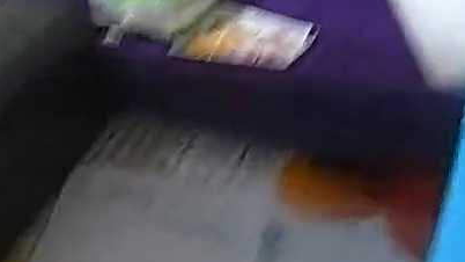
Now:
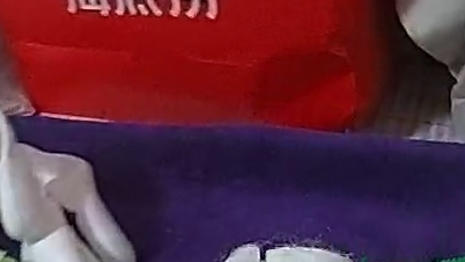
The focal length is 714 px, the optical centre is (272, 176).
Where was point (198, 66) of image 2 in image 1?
out of view
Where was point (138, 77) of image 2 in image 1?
out of view
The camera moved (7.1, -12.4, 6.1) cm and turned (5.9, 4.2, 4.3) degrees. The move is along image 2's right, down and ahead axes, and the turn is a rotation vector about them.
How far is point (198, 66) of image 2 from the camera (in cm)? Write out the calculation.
Same point in image 1: out of view, so can't triangulate
Depth ≈ 37.5 cm
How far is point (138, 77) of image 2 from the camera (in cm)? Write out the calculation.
Same point in image 1: out of view, so can't triangulate
Depth ≈ 39.5 cm
